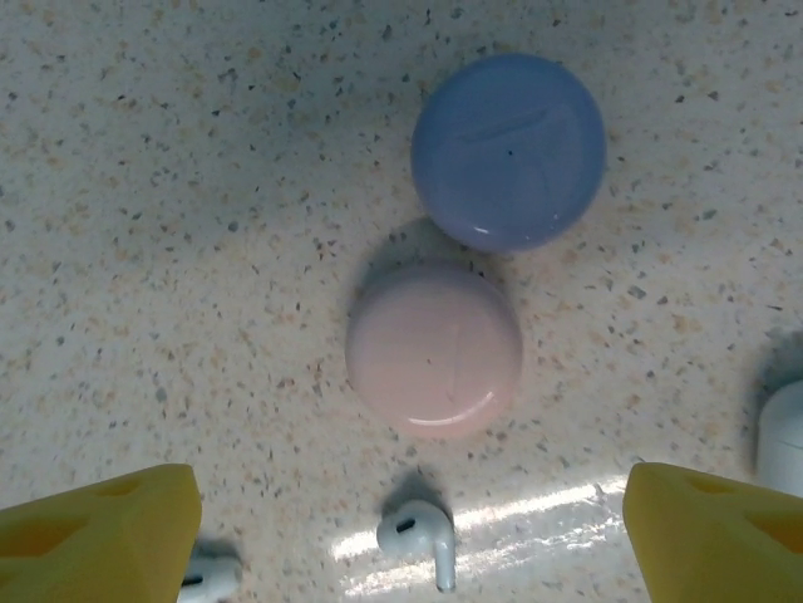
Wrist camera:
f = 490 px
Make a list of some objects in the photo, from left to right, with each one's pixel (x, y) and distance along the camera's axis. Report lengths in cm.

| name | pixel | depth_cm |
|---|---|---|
| white wireless earbud | [206, 579] | 16.2 |
| white wireless earbud | [419, 526] | 14.7 |
| pink round container | [433, 351] | 13.5 |
| blue round container | [510, 151] | 11.9 |

